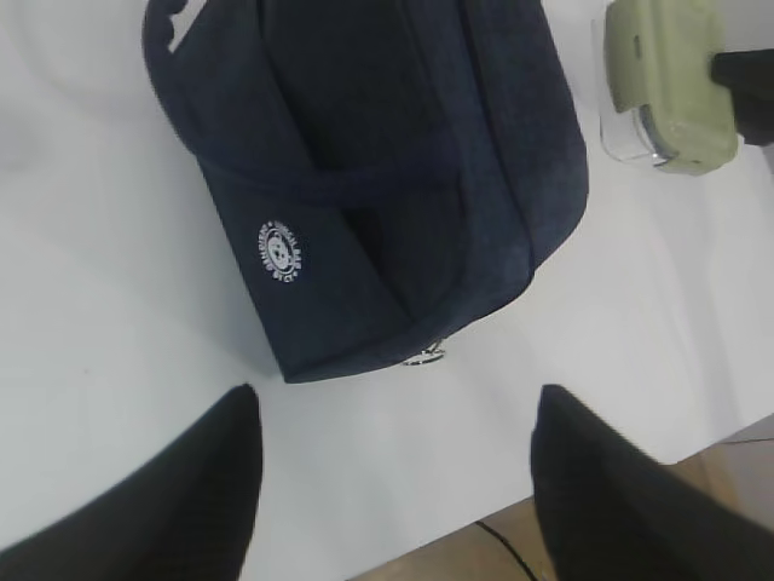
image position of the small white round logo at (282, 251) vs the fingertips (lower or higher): higher
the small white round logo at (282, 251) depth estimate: 21.7 cm
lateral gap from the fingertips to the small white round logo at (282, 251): left: 4.2 cm
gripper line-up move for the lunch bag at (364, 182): left: 1.0 cm and up: 3.9 cm
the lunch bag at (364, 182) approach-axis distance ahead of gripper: 5.8 cm
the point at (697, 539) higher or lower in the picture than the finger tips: lower
